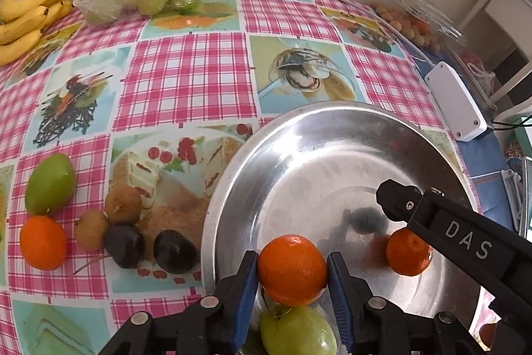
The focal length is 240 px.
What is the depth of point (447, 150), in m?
0.245
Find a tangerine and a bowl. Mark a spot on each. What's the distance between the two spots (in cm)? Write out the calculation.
Tangerine: at (291, 267), depth ~ 10.1 cm
Bowl: at (308, 174), depth ~ 17.8 cm
Offset across the image ~ 4.9 cm
Depth offset = 17.8 - 10.1 = 7.7 cm
Distance = sqrt(offset across the image**2 + depth offset**2) = sqrt(4.9**2 + 7.7**2) = 9.1 cm
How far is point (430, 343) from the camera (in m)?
0.057
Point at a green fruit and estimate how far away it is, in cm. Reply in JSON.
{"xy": [300, 340], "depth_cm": 10.6}
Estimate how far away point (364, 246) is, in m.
0.172
